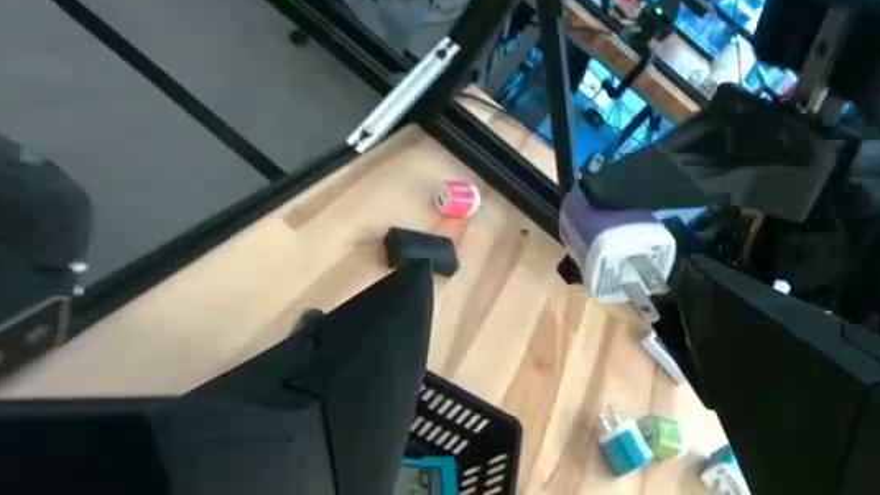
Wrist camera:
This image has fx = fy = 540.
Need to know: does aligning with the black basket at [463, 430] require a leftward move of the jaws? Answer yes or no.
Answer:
yes
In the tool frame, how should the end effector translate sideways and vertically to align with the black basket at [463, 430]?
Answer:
left: 0.046 m and down: 0.206 m
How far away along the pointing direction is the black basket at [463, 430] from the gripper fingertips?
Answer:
around 0.172 m
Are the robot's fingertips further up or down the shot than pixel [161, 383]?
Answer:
up
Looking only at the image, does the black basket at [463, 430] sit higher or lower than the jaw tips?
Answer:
lower
